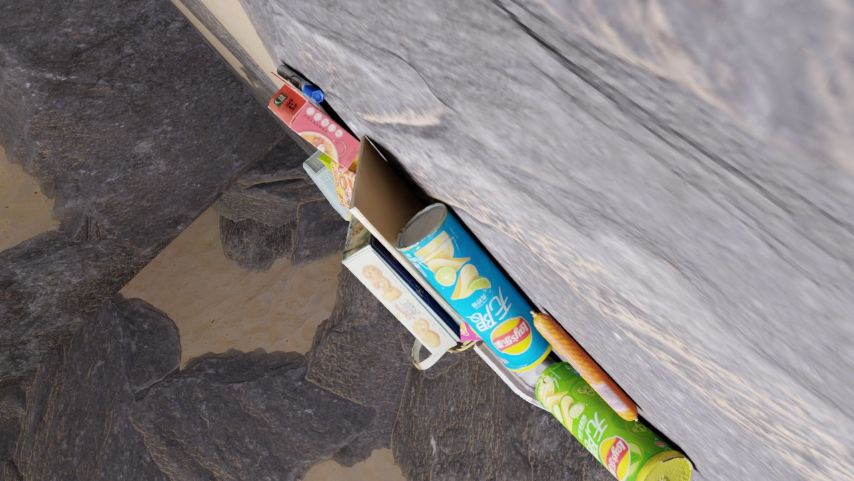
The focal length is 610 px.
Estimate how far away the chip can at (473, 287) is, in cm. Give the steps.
Edge pixels: (412, 217), (544, 360)
Actual size across the view: about 21.8 cm
Size in pixels = sqrt((544 - 412)^2 + (360 - 217)^2) = 195 px
Depth = focal length * actual size / size in pixels = 610 * 21.8 / 195 = 68.2 cm
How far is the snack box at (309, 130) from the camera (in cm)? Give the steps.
Edge pixels: (274, 94), (356, 160)
Actual size across the view: about 14.5 cm
Size in pixels = sqrt((356 - 274)^2 + (160 - 94)^2) = 105 px
Depth = focal length * actual size / size in pixels = 610 * 14.5 / 105 = 84.2 cm
